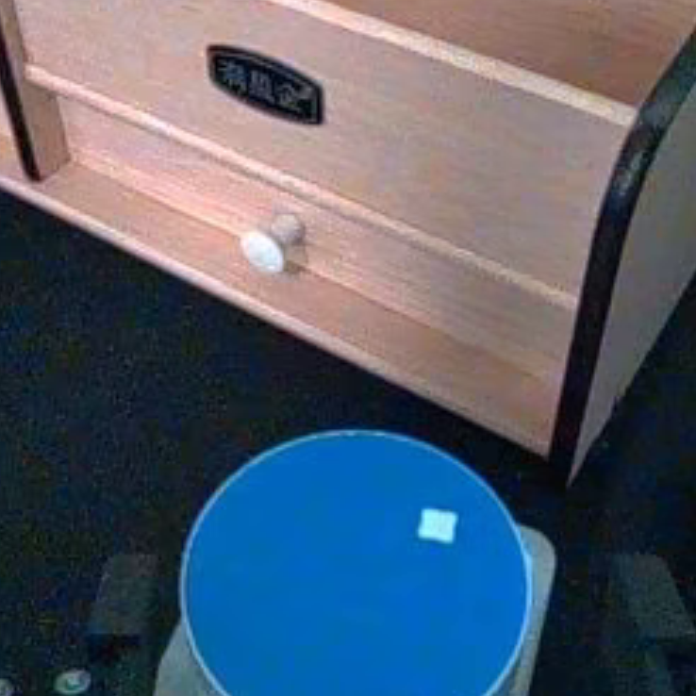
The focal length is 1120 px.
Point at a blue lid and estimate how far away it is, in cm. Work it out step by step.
Position in the image: (355, 564)
Edge pixels: (182, 591), (527, 591)
Apparent span = 527 − 182 = 345 px
Physical span ≈ 5.1 cm
Distance = focal length × physical span / apparent span = 1120 × 5.1 / 345 = 16.6 cm
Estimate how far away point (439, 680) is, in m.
0.15
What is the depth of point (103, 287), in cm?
29.3
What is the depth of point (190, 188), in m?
0.29
